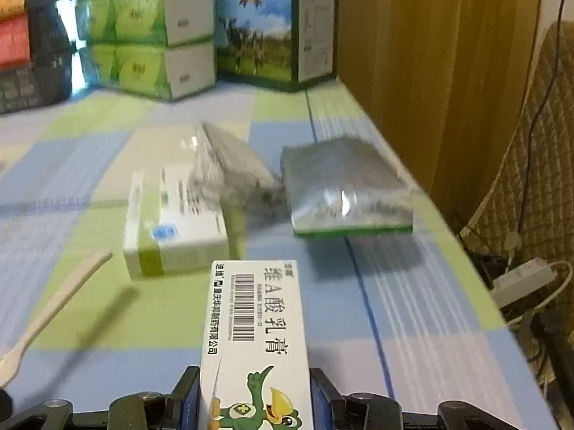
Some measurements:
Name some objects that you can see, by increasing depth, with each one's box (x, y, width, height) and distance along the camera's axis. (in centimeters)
white green box: [123, 165, 106, 113], 29.0 cm
green tissue pack: [79, 40, 137, 60], 54.1 cm
white power strip: [490, 258, 66, 51], 58.4 cm
white green box: [78, 43, 41, 45], 62.9 cm

